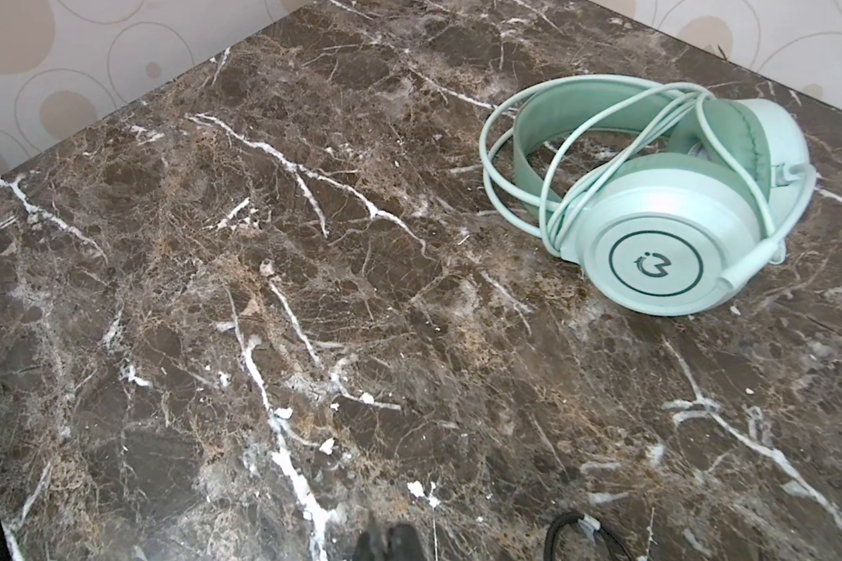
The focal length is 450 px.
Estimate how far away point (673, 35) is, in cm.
50.6
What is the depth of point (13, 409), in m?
0.33
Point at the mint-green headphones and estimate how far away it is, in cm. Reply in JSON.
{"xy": [667, 225], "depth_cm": 25.8}
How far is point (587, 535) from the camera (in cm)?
25.8
